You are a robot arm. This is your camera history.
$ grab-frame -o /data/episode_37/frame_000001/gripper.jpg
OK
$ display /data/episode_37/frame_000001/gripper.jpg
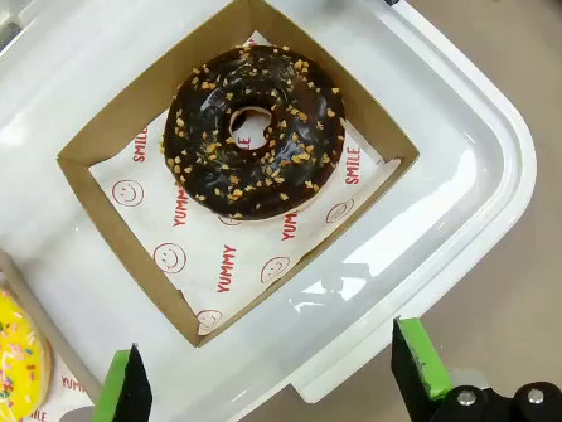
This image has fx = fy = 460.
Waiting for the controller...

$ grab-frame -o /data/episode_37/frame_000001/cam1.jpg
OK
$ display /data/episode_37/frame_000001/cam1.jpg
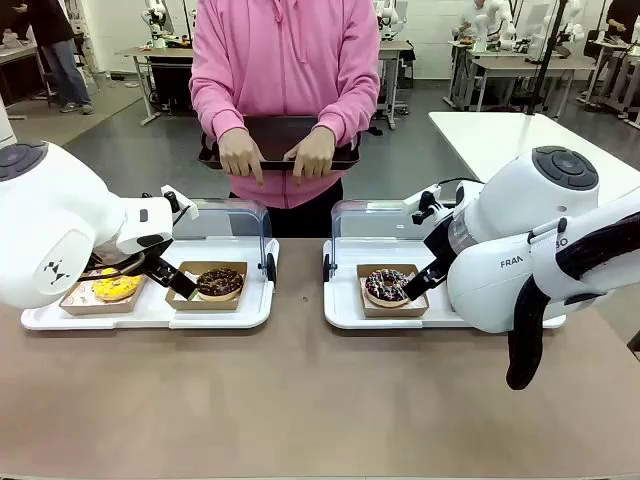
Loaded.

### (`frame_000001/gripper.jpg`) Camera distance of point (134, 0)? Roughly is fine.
It's 270 millimeters away.

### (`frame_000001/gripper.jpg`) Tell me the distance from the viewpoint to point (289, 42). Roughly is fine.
Approximately 239 millimeters.

